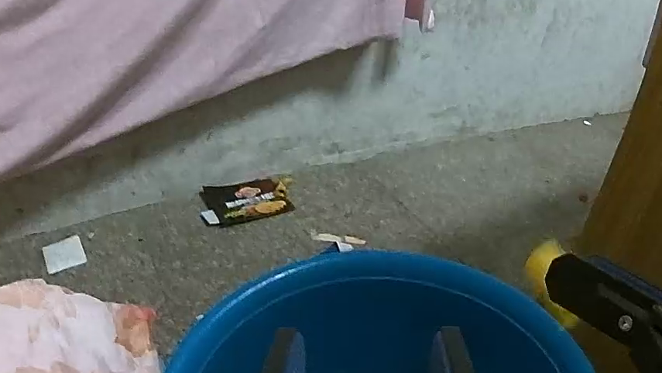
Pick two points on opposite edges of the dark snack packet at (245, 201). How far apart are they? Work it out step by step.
True span ≈ 21.3 cm
Endpoints: (203, 208), (288, 196)
Apparent span = √((288 - 203)² + (208 - 196)²) = 86 px
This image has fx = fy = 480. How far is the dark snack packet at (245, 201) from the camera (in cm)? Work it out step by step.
Depth = focal length · true span / apparent span = 480 · 21.3 / 86 = 118.9 cm
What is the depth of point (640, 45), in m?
1.820
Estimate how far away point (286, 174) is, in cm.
125.1
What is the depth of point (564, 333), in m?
0.289
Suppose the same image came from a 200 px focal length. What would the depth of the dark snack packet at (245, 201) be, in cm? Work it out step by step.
Depth = focal length · true span / apparent span = 200 · 21.3 / 86 = 49.5 cm
